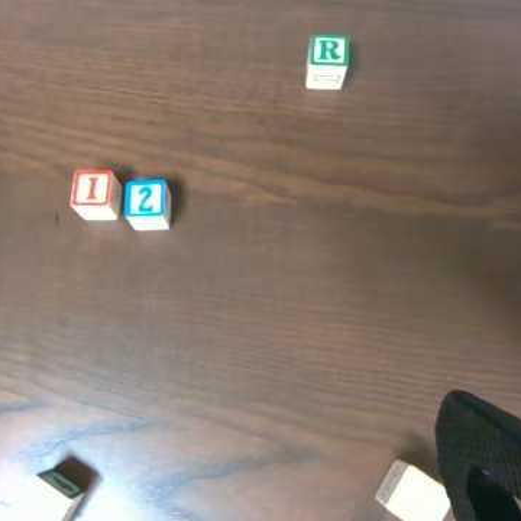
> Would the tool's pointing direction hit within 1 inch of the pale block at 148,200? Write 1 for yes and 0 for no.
0
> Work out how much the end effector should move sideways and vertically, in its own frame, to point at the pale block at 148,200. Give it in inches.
left 1.6 inches, then down 1.4 inches
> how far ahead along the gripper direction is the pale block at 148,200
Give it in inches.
10.4 inches
